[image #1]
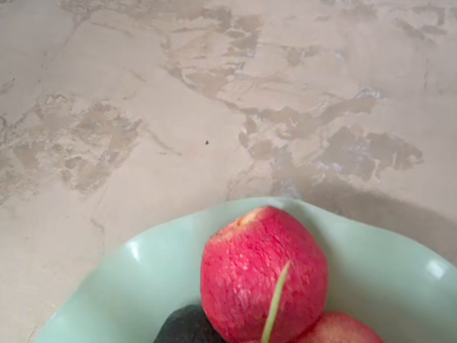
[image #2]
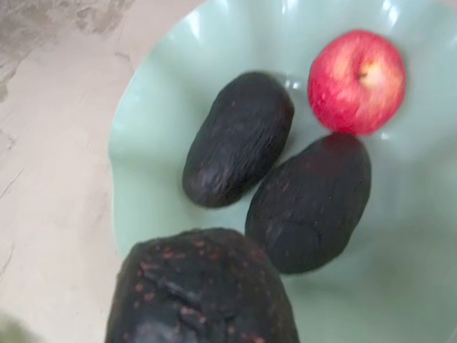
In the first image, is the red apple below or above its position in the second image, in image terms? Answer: below
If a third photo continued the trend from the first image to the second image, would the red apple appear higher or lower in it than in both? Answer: higher
